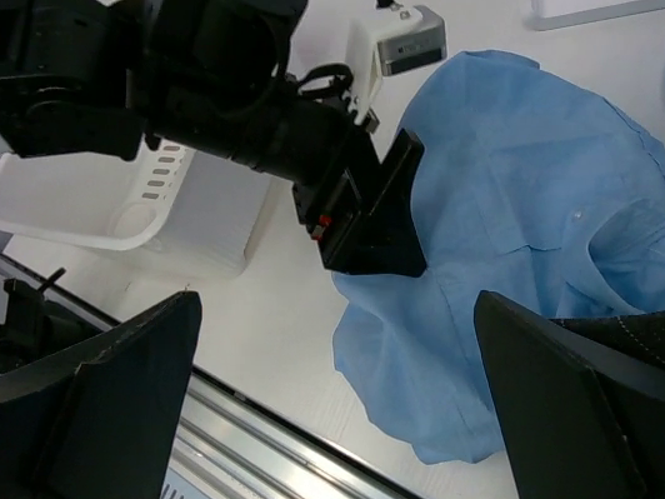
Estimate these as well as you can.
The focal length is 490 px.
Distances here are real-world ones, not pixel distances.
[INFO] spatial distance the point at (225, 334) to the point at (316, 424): 14.9 centimetres
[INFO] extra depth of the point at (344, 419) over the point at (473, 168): 8.9 centimetres
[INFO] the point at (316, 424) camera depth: 47.0 centimetres
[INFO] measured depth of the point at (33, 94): 24.0 centimetres
